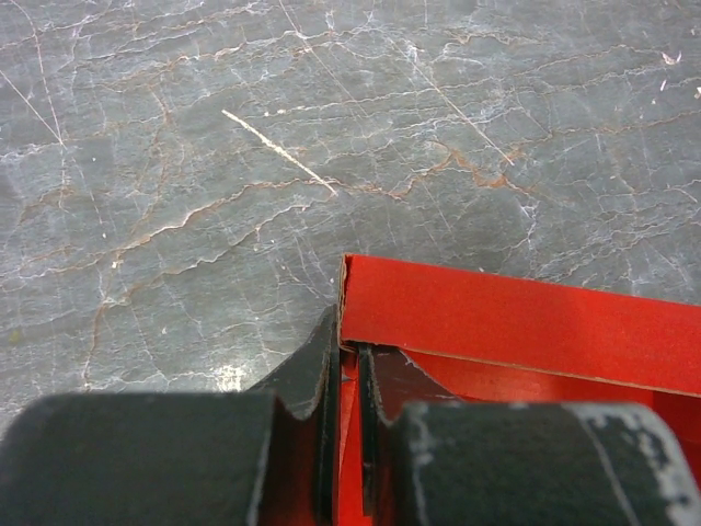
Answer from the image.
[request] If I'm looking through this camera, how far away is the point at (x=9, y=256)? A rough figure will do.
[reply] It's about 7 inches away.
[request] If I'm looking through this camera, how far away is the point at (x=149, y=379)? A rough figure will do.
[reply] It's about 7 inches away.
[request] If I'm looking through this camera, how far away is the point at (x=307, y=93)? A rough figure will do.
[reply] It's about 8 inches away.
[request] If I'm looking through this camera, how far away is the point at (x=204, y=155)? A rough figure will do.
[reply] It's about 8 inches away.
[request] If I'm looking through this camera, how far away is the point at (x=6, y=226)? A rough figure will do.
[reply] It's about 7 inches away.
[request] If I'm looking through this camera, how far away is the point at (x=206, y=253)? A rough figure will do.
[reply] It's about 7 inches away.
